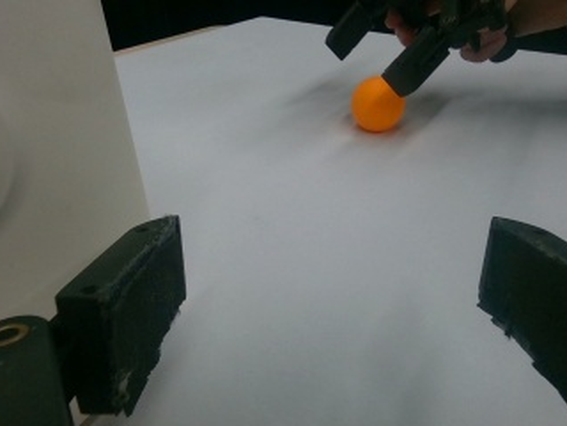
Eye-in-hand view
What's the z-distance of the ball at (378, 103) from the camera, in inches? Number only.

10.7

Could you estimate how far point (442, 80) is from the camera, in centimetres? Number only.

39.7

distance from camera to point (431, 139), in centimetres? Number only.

28.6

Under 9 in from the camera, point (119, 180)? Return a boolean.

true

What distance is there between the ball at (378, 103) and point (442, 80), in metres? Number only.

0.171

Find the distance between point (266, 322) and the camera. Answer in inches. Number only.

6.1

